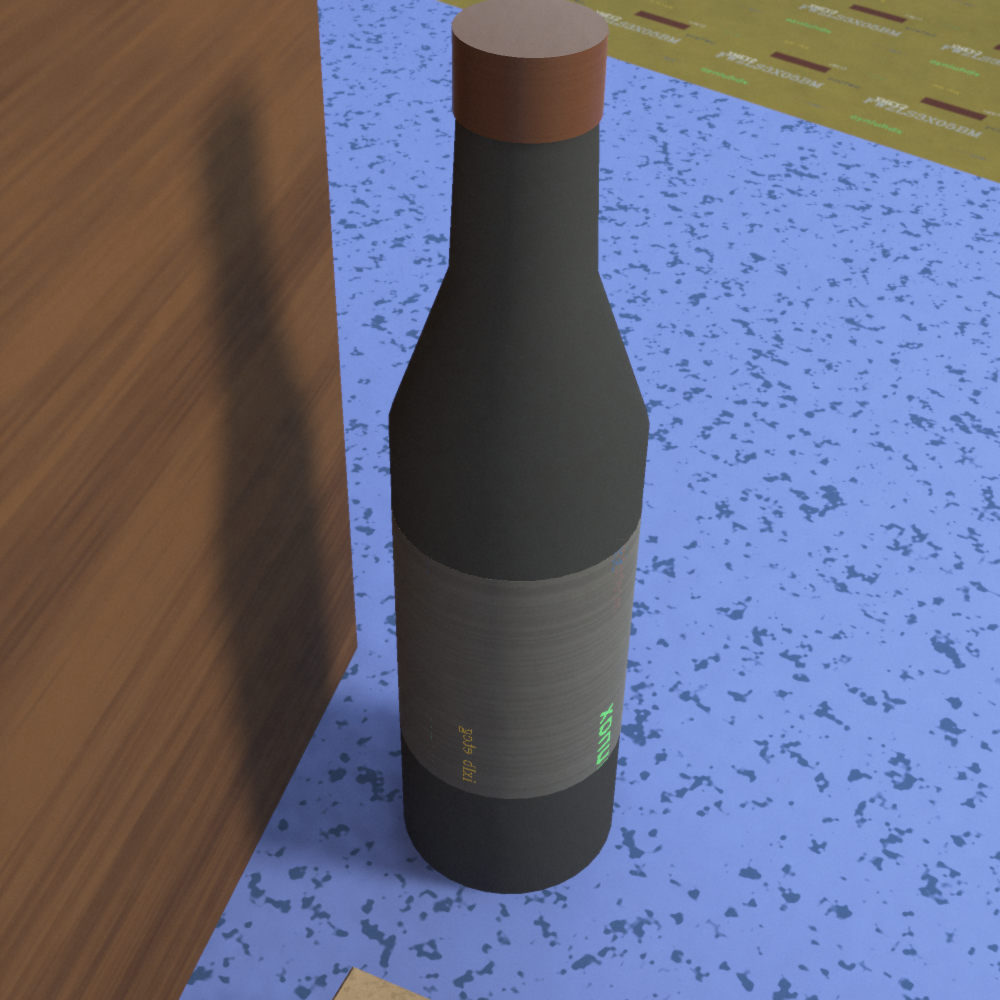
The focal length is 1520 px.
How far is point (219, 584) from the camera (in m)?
0.362
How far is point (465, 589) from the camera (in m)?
0.346
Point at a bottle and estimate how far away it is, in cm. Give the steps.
Pixel: (517, 474)
Opposite edges: (389, 434), (646, 457)
Size in the image = √((646 - 389)² + (457 - 434)²) = 258 px
Real size ≈ 5.8 cm
Distance from the camera = focal length · real size / size in the image = 1520 · 5.8 / 258 = 34.2 cm
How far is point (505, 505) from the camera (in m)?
0.327
